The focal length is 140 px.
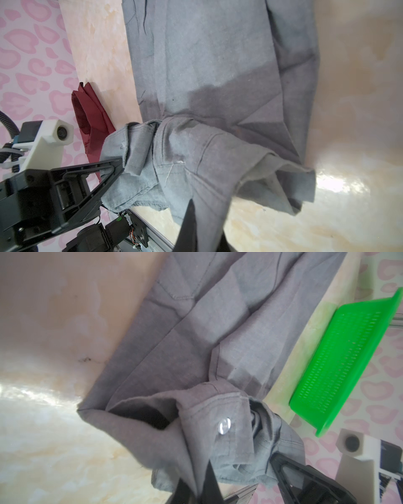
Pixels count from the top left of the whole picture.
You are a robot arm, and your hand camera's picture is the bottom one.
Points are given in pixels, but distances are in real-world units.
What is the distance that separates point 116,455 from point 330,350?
0.514m

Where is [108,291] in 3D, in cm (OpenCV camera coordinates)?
(-5.8, -5.3, 9.3)

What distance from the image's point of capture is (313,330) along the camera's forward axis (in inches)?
13.72

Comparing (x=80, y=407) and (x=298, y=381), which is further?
(x=298, y=381)

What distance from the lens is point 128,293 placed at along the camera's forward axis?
0.100 m

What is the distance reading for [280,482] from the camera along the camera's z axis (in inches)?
7.11

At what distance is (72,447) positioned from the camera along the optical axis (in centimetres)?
11.5

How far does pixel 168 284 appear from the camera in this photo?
10.9cm

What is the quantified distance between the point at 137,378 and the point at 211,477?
0.087 m

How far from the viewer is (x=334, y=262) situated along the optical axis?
0.218 m

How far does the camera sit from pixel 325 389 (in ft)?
1.190

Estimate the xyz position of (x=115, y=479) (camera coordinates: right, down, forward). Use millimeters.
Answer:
(-87, 103, 152)

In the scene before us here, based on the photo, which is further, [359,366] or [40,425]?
[359,366]

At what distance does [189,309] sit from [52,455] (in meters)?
0.154

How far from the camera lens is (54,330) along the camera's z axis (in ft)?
0.280

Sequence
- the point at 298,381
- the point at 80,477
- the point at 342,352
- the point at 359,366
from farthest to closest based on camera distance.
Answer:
the point at 298,381 → the point at 342,352 → the point at 359,366 → the point at 80,477

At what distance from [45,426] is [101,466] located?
0.206 ft
